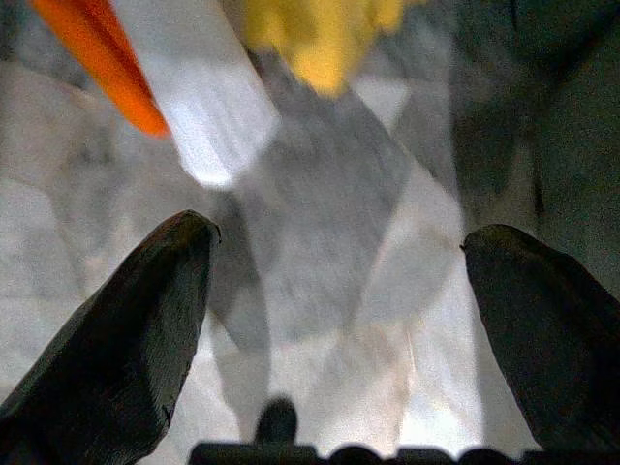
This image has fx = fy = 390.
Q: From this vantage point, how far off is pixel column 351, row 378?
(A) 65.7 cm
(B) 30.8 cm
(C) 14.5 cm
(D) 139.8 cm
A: A
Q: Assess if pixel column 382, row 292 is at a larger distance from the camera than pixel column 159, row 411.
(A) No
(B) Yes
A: B
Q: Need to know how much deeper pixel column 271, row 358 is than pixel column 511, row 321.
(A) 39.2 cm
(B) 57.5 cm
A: B
